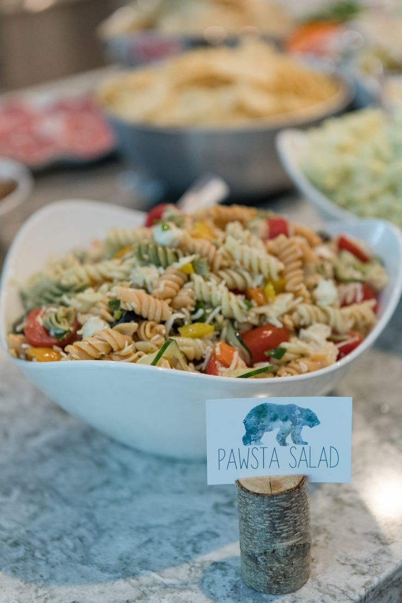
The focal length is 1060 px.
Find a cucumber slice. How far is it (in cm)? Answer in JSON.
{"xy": [237, 342], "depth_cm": 67.9}
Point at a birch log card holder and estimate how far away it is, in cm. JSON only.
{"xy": [277, 476], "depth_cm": 60.5}
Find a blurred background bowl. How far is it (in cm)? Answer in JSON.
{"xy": [219, 149], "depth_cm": 103.9}
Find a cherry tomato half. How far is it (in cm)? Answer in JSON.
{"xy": [43, 334], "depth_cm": 68.2}
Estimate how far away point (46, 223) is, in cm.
84.0
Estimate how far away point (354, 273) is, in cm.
76.1
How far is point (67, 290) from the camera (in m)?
0.720
